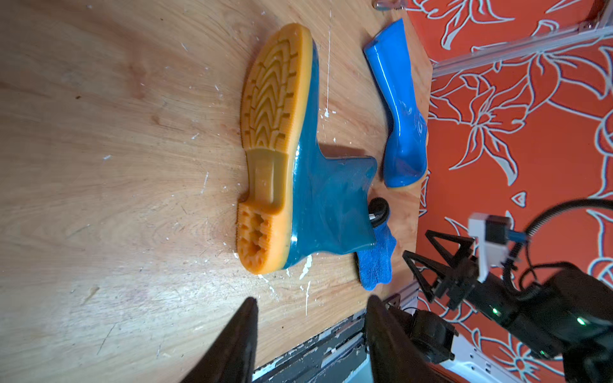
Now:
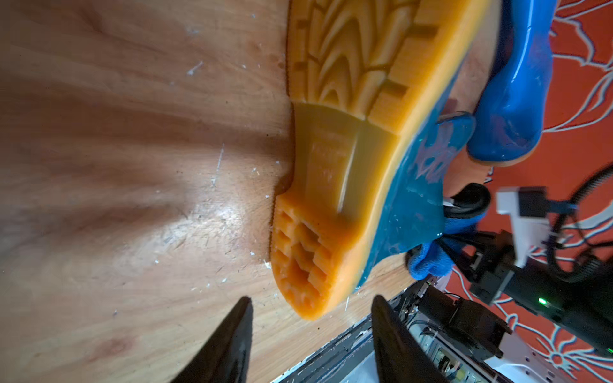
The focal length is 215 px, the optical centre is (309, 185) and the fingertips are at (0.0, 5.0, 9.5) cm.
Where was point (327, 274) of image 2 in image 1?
[267, 234]
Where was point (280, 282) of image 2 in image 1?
[243, 260]
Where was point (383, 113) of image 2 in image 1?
[280, 146]
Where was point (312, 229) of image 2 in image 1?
[259, 213]
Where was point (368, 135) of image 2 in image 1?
[277, 157]
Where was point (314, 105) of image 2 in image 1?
[254, 149]
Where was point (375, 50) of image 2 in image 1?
[273, 123]
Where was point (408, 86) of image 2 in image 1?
[285, 134]
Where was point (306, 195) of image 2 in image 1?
[255, 198]
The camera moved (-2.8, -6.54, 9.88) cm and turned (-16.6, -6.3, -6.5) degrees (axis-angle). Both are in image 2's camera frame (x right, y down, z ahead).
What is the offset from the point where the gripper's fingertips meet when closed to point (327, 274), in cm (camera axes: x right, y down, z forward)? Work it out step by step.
Match in image 1: (267, 234)
Lens distortion: small
With the camera's turn undone = (267, 234) rotated by (16.6, 6.3, 6.5) degrees = (290, 167)
Parallax in y = 167 − 274 = -107 px
Pixels from centre = 167 − 185 = -18 px
Depth = (focal length × move down − pixels from centre × move ahead) / parallax = (215 × (-6.54) − (-18) × 9.88) / (-107) = (-1406.1 − (-177.84)) / (-107) = -1228.26 / (-107) = 11.5 cm
Right of the camera ≈ 1.0 cm
Down from the camera ≈ 4.5 cm
Offset = (right, down, depth) − fingertips = (1.0, 4.5, 11.5) − (0.0, 5.0, 9.5) = (1.0, -0.5, 2.0) cm
Would closing now pinch that exact spot? no
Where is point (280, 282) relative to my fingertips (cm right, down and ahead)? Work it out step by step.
Match in image 1: (243, 260)
Lens distortion: small
With the camera's turn undone = (243, 260) rotated by (16.6, 6.3, 6.5) degrees = (267, 188)
Parallax in y = 188 − 282 = -94 px
Pixels from centre = 188 − 185 = 3 px
Depth = (focal length × move down − pixels from centre × move ahead) / parallax = (215 × (-6.54) − 3 × 9.88) / (-94) = (-1406.1 − 29.64) / (-94) = -1435.74 / (-94) = 15.3 cm
Right of the camera ≈ -2.1 cm
Down from the camera ≈ 6.5 cm
Offset = (right, down, depth) − fingertips = (-2.1, 6.5, 15.3) − (0.0, 5.0, 9.5) = (-2.1, 1.5, 5.8) cm
Would closing now pinch that exact spot? no
